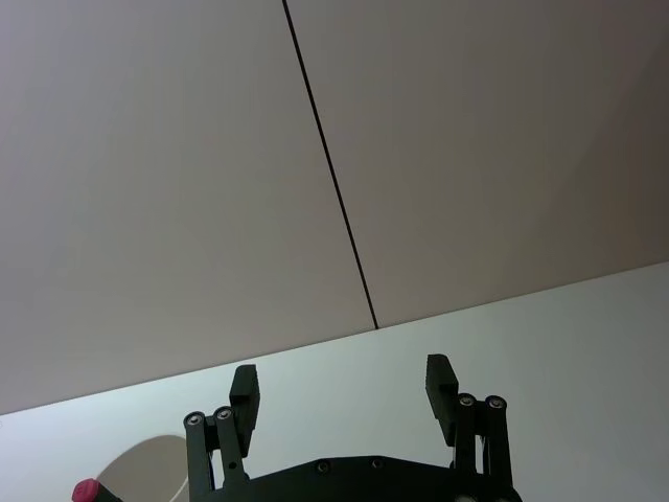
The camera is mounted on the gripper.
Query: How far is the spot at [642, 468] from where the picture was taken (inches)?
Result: 13.2in
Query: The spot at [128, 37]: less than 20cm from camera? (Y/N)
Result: N
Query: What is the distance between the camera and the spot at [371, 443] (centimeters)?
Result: 42.6cm
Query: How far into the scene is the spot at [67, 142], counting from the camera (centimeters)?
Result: 48.4cm
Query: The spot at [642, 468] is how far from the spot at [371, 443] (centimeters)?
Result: 23.3cm
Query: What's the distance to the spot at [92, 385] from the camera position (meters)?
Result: 0.638m
